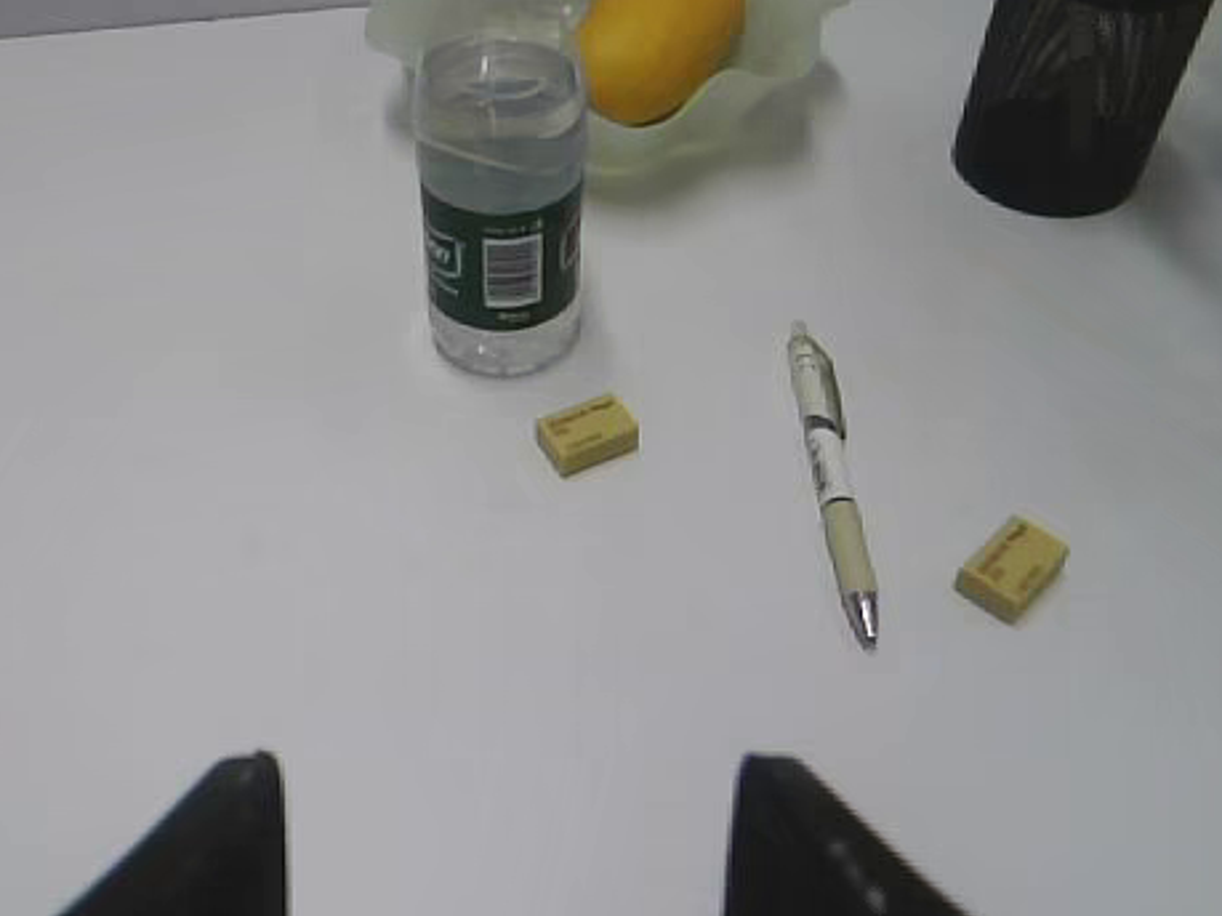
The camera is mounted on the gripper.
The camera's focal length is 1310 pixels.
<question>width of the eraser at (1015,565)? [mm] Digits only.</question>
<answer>21</answer>
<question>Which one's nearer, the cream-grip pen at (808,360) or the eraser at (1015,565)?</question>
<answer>eraser</answer>
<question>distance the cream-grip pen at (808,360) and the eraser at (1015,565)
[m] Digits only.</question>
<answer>0.112</answer>
